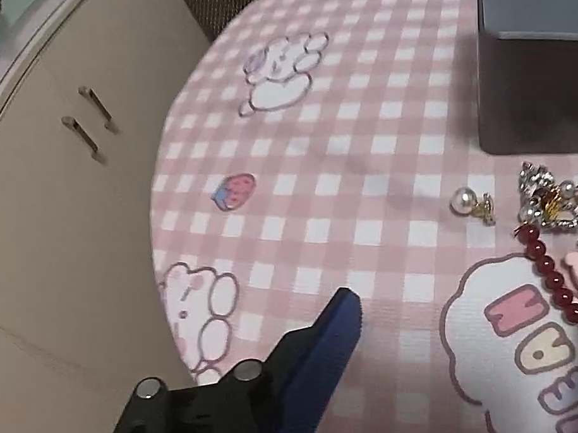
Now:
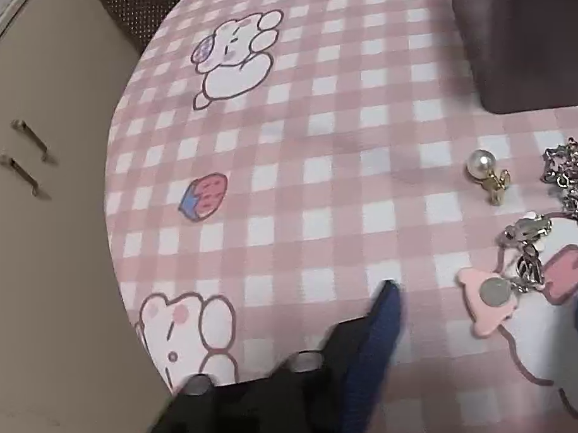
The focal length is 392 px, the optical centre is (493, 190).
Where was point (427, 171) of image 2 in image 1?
[417, 199]
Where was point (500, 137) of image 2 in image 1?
[489, 177]
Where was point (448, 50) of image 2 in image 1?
[463, 90]
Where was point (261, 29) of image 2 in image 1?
[306, 51]
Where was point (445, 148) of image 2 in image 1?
[437, 180]
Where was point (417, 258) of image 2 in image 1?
[391, 273]
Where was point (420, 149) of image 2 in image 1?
[416, 178]
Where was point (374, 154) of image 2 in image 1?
[377, 178]
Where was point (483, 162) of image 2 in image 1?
[465, 199]
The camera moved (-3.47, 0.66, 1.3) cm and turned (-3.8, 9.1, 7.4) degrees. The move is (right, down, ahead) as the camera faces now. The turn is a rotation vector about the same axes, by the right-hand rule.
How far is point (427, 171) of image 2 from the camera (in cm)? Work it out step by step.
Same point in image 1: (417, 199)
Lens distortion: small
Corrected for the turn = (417, 199) rotated by (3.8, -9.1, -7.4) degrees = (350, 187)
Shift in x = 350 - 427 = -77 px
Pixels from centre = 350 - 493 = -143 px
Depth = (focal length * move right - pixels from centre * move ahead) / shift = (392 * (-3.47) - (-143) * 1.3) / (-77) = (-1360.24 - (-185.9)) / (-77) = -1174.34 / (-77) = 15.3 cm
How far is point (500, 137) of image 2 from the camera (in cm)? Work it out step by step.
Same point in image 1: (489, 177)
Lens distortion: small
Corrected for the turn = (489, 177) rotated by (3.8, -9.1, -7.4) degrees = (423, 155)
Shift in x = 423 - 500 = -77 px
Pixels from centre = 423 - 493 = -70 px
Depth = (focal length * move right - pixels from centre * move ahead) / shift = (392 * (-3.47) - (-70) * 1.3) / (-77) = (-1360.24 - (-91)) / (-77) = -1269.24 / (-77) = 16.5 cm
